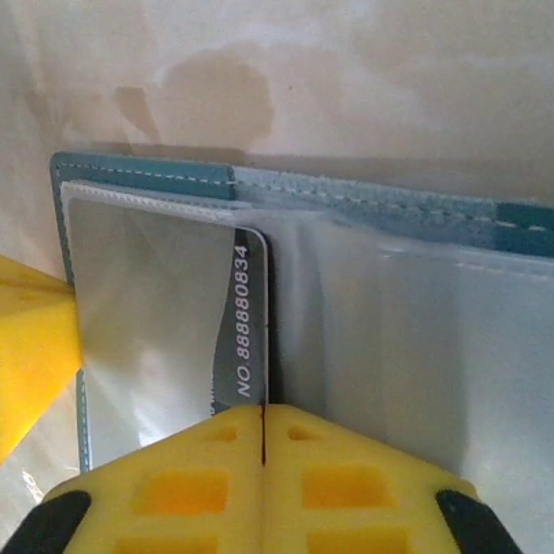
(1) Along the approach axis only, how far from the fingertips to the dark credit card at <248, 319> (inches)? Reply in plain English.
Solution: To be level with the dark credit card at <248, 319>, the gripper must still advance 0.3 inches.
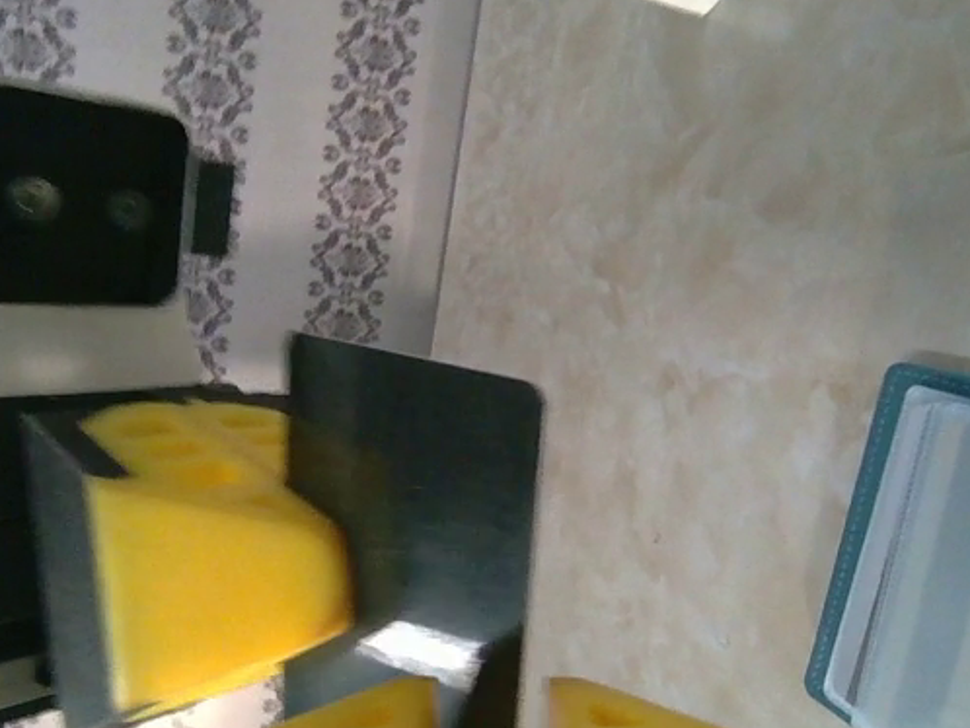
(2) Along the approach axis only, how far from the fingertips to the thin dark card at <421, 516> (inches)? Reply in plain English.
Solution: To be level with the thin dark card at <421, 516>, the gripper must still advance 0.5 inches.
